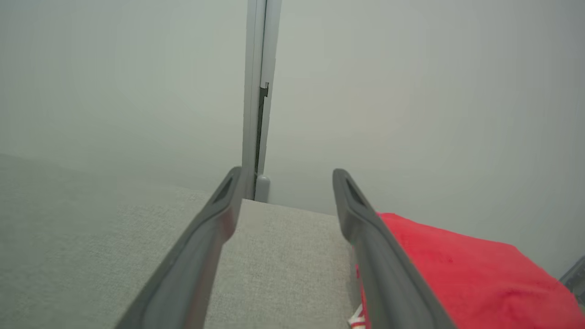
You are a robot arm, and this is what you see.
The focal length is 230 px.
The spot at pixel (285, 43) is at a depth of 19.5 inches.
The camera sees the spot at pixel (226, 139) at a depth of 24.0 inches.
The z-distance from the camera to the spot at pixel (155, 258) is 9.3 inches.
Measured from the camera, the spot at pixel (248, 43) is 19.7 inches away.
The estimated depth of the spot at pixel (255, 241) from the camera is 11.2 inches.
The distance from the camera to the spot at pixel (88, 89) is 23.6 inches.
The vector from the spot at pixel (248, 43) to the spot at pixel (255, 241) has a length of 16.9 inches.
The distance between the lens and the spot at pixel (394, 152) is 22.5 inches.
